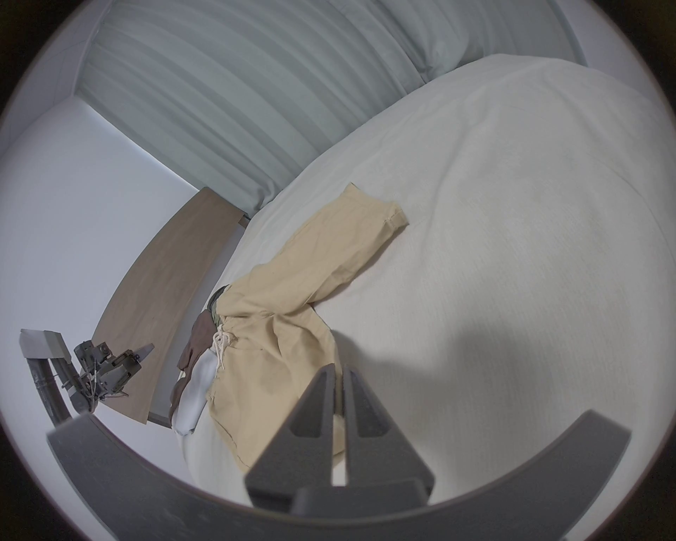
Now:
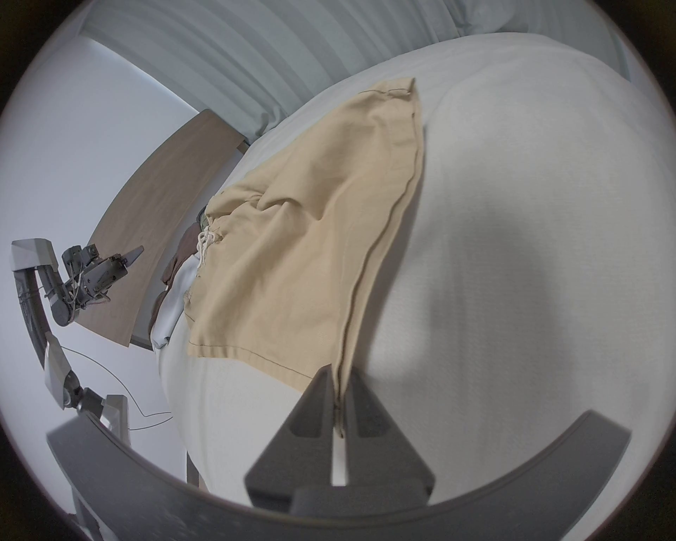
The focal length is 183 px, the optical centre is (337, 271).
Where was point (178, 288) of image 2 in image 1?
[197, 380]
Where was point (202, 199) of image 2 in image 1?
[210, 277]
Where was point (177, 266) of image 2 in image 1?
[193, 358]
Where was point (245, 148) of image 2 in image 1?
[246, 223]
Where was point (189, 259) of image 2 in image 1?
[205, 353]
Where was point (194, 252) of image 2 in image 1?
[210, 346]
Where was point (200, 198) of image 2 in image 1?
[208, 276]
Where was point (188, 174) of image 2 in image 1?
[194, 253]
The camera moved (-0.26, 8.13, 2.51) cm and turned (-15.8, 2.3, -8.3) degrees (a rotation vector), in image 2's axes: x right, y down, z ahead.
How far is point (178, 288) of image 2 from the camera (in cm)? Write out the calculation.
Match in image 1: (197, 380)
Lens distortion: too large to triangulate
Estimated depth ≈ 36.9 cm
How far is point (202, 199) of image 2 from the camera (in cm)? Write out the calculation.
Match in image 1: (210, 277)
Lens distortion: too large to triangulate
Estimated depth ≈ 90.2 cm
